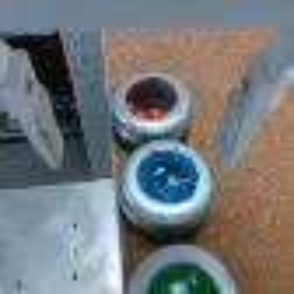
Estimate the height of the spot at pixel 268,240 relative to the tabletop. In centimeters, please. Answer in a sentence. It's 0.0 centimetres up.
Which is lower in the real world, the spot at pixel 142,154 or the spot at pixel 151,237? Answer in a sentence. It's the spot at pixel 151,237.
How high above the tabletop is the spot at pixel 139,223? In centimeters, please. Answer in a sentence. Its height is 2.5 centimetres.
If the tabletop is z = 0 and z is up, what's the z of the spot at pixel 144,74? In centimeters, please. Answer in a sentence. Its height is 4.0 centimetres.
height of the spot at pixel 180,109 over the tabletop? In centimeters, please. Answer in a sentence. It's 3.7 centimetres up.
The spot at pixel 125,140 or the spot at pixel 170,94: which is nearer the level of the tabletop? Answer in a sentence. It's the spot at pixel 125,140.
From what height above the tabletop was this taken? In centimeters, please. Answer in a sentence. It's 26.3 centimetres up.
